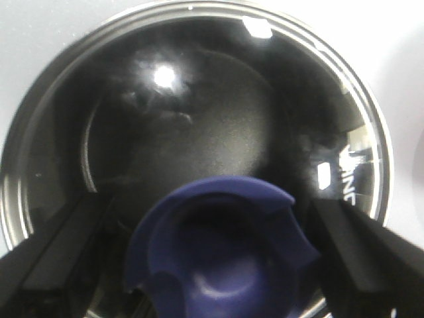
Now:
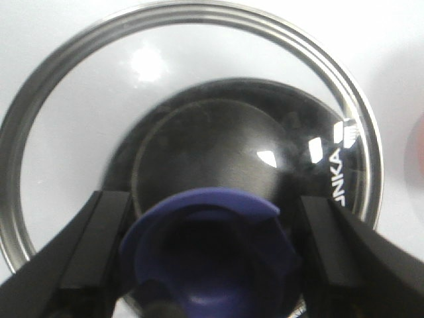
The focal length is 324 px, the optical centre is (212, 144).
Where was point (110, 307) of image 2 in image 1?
on the gripper
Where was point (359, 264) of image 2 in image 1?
on the gripper
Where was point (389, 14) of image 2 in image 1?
out of view
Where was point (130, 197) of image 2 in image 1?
on the gripper
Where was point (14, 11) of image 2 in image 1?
out of view
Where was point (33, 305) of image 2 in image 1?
on the gripper
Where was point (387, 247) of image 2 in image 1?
on the gripper
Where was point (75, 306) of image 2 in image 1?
on the gripper
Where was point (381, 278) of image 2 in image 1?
on the gripper
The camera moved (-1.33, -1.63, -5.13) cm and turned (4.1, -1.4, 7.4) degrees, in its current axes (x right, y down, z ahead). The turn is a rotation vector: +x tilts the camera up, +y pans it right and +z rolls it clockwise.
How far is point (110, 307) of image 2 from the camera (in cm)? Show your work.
Match in image 1: it moves with the camera, so can't triangulate
Estimated depth: about 8.1 cm
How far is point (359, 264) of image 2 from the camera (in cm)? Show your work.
Match in image 1: it moves with the camera, so can't triangulate
Estimated depth: about 8.1 cm
